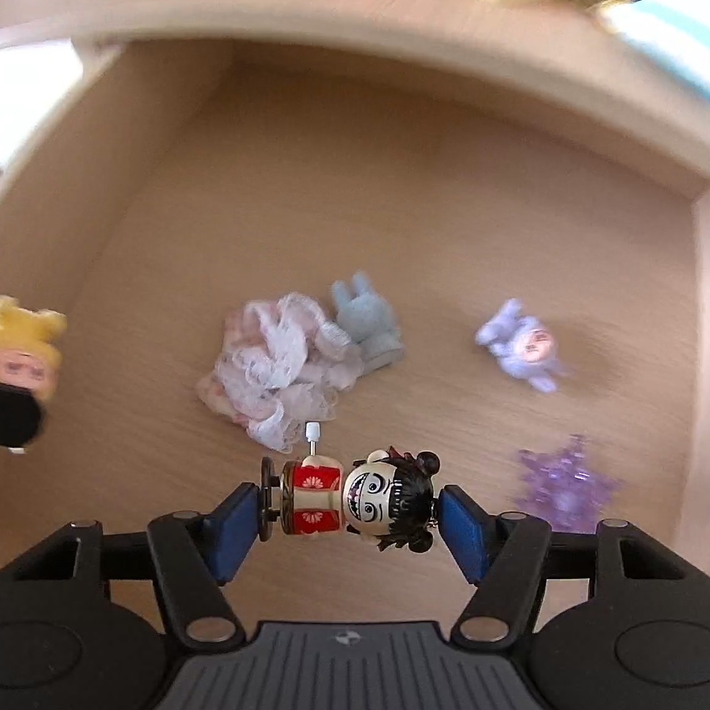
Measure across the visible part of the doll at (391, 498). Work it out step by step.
Physical size ≈ 2.6 cm
Endpoints: (342, 494), (435, 503)
Apparent size = sqrt((435 - 342)^2 + (503 - 494)^2) = 93 px
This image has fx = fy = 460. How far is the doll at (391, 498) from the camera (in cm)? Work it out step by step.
Distance = focal length * physical size / apparent size = 460 * 2.6 / 93 = 12.9 cm
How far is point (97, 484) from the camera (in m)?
0.226
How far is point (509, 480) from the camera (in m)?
0.222
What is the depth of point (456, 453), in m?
0.226
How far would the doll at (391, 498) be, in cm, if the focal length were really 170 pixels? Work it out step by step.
Distance = focal length * physical size / apparent size = 170 * 2.6 / 93 = 4.8 cm
